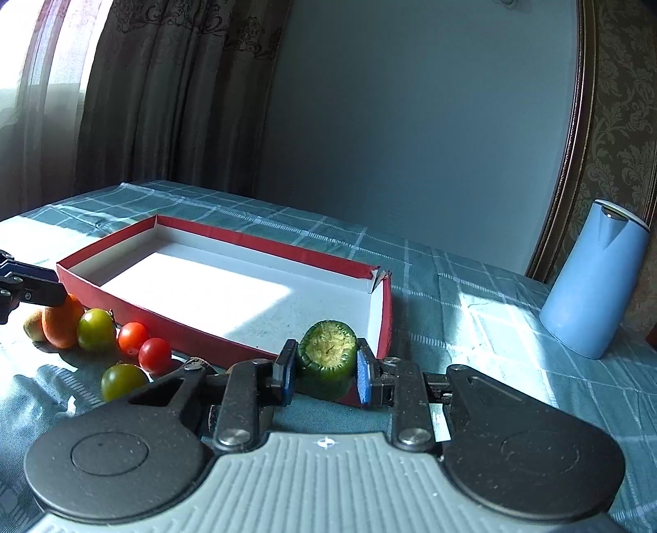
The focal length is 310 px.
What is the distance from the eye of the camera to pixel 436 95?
928mm

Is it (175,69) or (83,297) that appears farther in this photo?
(175,69)

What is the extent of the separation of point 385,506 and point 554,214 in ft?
3.38

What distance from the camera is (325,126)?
3.830 ft

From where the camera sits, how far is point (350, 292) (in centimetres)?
36.4

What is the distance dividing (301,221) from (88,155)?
747 millimetres

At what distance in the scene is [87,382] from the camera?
0.16 metres

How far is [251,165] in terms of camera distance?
1.35 metres

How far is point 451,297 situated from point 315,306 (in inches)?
8.51

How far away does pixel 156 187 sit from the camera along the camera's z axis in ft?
2.11

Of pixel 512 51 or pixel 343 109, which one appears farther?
pixel 343 109

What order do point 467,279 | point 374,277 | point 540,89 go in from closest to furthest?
1. point 374,277
2. point 467,279
3. point 540,89

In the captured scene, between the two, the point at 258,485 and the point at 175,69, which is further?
the point at 175,69

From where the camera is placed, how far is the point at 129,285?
0.28 metres

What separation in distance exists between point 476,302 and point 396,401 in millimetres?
409

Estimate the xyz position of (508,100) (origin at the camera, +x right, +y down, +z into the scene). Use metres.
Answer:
(0.635, -0.601, 0.799)

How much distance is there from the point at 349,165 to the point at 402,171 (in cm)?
21.8

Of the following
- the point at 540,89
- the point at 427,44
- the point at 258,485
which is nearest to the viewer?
the point at 258,485

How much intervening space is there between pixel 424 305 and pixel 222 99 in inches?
46.18

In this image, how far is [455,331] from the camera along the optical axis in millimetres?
335

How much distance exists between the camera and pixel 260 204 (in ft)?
2.15

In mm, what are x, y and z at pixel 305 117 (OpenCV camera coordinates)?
(-84, -670, 1194)

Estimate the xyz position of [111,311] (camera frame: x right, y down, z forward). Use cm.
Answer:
(-18.2, 3.2, 21.3)
